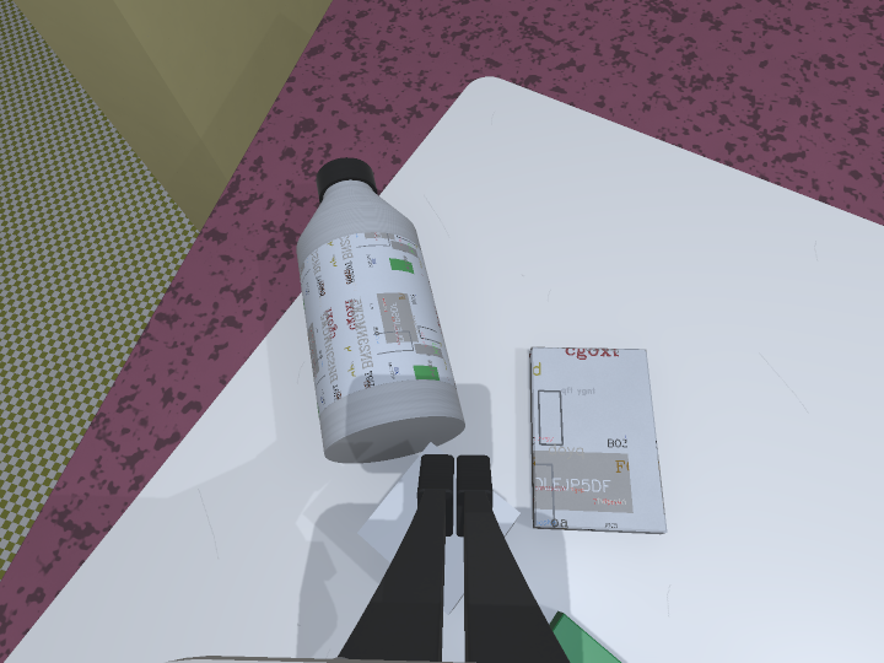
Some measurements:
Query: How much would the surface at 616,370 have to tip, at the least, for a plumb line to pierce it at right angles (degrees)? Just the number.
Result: 0
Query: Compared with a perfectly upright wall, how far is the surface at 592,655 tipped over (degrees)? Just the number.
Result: 90
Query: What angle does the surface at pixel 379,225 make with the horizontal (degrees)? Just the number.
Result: 28
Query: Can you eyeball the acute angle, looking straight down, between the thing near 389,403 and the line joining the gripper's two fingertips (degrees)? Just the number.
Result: 76
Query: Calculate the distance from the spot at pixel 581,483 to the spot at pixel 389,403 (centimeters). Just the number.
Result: 9.2
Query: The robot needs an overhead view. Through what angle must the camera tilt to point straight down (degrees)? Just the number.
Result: 25
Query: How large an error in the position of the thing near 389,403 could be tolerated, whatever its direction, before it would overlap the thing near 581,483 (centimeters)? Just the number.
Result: 3.3
